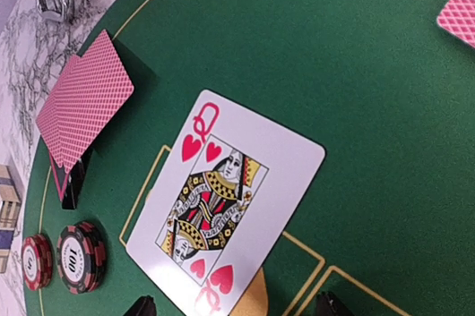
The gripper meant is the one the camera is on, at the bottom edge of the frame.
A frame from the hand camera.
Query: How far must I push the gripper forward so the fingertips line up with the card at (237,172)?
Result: 44 millimetres in the pointing direction.
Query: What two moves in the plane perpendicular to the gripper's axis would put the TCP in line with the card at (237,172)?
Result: It's 1 millimetre right and 30 millimetres up in the gripper's frame.
